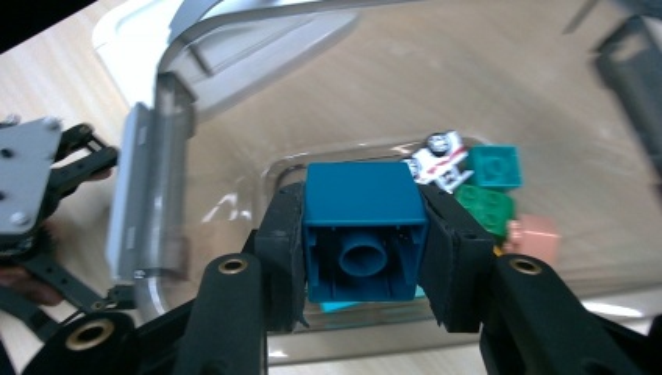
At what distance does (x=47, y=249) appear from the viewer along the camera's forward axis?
0.20 m

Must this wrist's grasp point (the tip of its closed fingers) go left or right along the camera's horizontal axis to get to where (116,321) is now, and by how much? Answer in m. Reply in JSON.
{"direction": "left", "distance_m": 0.045}

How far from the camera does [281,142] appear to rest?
0.959ft

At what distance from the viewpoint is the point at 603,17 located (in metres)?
0.17

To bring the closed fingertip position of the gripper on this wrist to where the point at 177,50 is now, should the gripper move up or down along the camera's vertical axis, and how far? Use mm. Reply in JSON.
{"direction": "up", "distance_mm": 74}

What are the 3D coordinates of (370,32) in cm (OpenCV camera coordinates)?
(4.0, -15.3, 33.3)

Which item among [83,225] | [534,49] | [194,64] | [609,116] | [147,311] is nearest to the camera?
[147,311]

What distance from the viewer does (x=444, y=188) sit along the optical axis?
9.11 inches

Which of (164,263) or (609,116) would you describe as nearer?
(164,263)

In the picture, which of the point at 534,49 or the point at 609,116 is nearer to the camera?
the point at 609,116

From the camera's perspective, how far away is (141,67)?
32.5 centimetres

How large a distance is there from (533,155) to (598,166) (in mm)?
52

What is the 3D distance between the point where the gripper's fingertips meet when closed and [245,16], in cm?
12.2

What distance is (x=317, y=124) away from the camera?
29.7 cm

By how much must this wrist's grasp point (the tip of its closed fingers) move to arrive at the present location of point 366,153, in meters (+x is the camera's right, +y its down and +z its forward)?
(0.021, -0.034, 0.171)

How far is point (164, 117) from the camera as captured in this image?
0.16m

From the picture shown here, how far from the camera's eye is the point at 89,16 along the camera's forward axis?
0.35m

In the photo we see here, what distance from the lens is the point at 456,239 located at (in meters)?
0.07

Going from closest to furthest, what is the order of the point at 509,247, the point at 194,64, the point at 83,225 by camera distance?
the point at 194,64
the point at 509,247
the point at 83,225

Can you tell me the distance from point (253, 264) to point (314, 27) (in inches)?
12.42

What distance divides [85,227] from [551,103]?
1.330ft

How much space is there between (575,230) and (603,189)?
0.04m

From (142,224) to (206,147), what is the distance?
0.17 meters

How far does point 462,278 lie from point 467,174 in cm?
18.2

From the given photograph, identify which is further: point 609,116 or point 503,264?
point 609,116

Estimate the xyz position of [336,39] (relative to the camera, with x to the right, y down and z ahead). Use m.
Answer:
(0.006, -0.144, 0.330)

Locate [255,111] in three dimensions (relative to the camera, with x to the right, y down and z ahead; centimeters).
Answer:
(-6.8, -6.8, 30.6)
